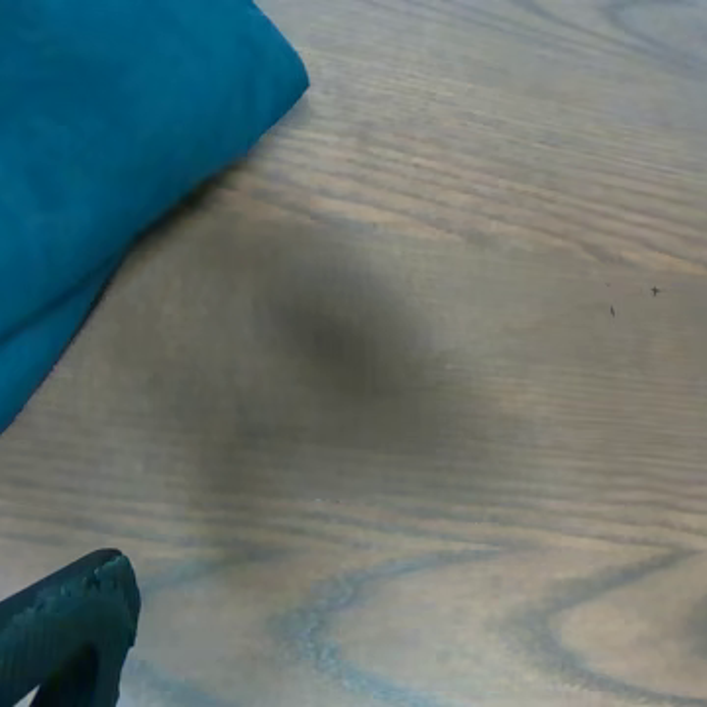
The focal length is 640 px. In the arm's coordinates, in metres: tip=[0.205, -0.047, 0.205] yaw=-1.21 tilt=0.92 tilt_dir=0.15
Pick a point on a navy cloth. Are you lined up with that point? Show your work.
Navy cloth: pixel (24, 120)
Spot straight below the gripper: (306, 627)
Offset right in the picture ≈ -0.141 m
Offset up in the picture ≈ 0.188 m
Picture right, in the arm's axes = (cos(yaw), sin(yaw)) = (cos(-1.21), sin(-1.21)) = (0.353, -0.936)
Picture up, in the arm's axes = (-sin(yaw), cos(yaw)) = (0.936, 0.353)
Move = offset right · picture right + offset up · picture up = -0.141 · (0.353, -0.936) + 0.188 · (0.936, 0.353) = (0.126, 0.198) m
Goal = tip + move = (0.205, -0.047) + (0.126, 0.198) = (0.331, 0.151) m
Length of the move = √(0.126² + 0.198²) = 0.235 m
Lined up (within 0.02 m)? 0.235 ≥ 0.02, so no
